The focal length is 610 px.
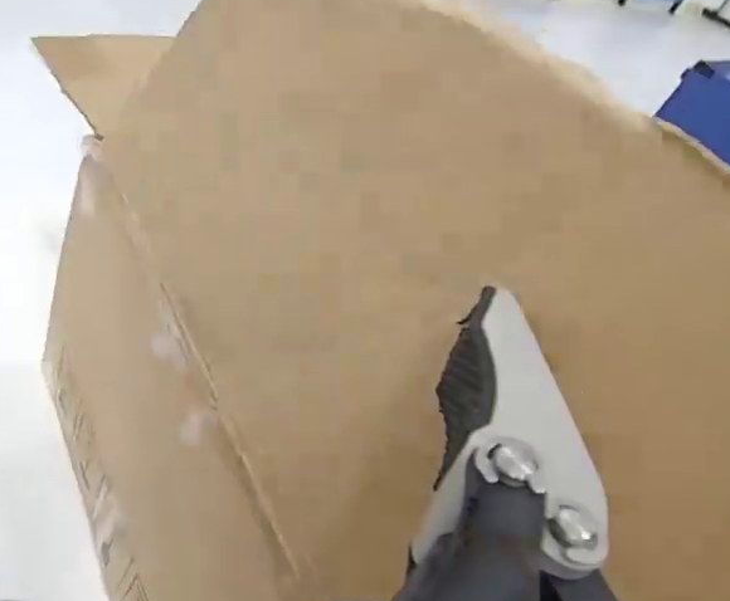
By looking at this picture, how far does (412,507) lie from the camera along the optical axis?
0.455ft

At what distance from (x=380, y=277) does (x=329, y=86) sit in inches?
2.18

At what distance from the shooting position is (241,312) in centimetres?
16.9

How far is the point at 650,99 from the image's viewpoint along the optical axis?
4.135 meters

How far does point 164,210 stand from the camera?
0.626 feet

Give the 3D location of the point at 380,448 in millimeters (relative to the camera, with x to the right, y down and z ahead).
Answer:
(3, 33, 144)

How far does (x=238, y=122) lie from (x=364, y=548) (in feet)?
0.395

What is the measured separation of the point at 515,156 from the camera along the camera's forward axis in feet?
0.459

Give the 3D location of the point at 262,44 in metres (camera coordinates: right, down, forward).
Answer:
(-0.029, -0.077, 0.178)

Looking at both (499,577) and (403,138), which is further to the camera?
(403,138)

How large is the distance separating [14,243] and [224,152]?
10.68 inches

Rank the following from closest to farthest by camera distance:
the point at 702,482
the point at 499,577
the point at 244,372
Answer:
the point at 499,577, the point at 702,482, the point at 244,372

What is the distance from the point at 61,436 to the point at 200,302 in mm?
178

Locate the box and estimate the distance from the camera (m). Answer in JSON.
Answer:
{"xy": [402, 244], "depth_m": 0.149}

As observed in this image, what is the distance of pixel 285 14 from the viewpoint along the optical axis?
0.175m

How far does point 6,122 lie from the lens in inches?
56.59

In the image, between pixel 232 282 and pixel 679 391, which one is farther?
pixel 232 282

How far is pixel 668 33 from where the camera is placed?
19.420ft
